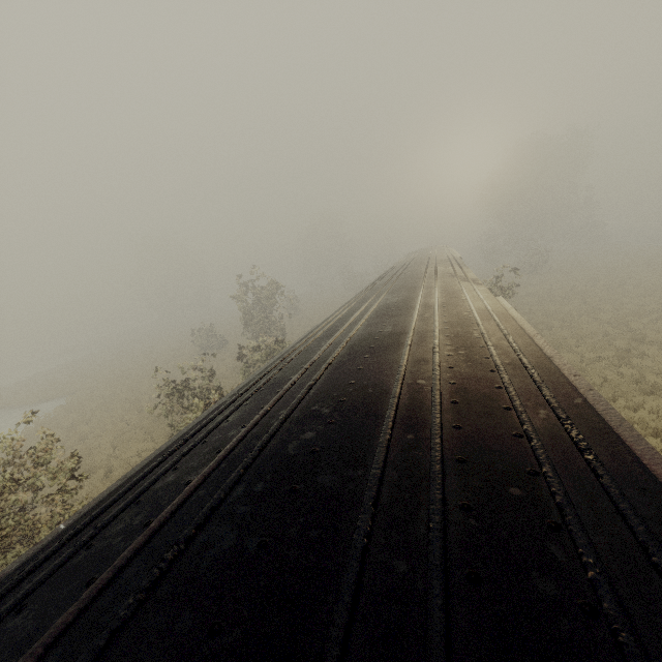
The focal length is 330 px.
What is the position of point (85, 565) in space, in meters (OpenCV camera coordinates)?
(-1.26, 1.20, 1.69)

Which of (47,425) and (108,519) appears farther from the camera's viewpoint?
(47,425)

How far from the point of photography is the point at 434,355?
3271 mm

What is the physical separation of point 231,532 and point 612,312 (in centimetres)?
2317

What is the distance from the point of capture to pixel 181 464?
8.18 ft

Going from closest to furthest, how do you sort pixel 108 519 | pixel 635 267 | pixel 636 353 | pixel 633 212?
pixel 108 519 → pixel 636 353 → pixel 635 267 → pixel 633 212

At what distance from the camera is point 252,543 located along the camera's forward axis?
4.78 ft

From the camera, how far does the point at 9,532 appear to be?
7020 mm

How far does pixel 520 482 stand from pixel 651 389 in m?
13.9

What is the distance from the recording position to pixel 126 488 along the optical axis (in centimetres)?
242

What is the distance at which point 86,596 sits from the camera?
4.65 feet

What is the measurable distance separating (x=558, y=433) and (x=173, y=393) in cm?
1343

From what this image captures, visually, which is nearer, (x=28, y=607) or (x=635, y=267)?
(x=28, y=607)

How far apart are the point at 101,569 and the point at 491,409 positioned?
241cm

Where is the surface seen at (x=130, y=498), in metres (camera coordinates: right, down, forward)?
(-1.34, 1.12, 2.22)

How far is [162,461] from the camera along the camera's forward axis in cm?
272

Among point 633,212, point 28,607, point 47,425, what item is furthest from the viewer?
point 633,212

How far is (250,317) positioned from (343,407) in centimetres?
2156

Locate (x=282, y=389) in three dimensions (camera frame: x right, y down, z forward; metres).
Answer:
(-0.48, 0.58, 3.27)

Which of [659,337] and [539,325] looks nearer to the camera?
[659,337]

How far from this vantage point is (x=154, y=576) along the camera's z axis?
1.39 meters
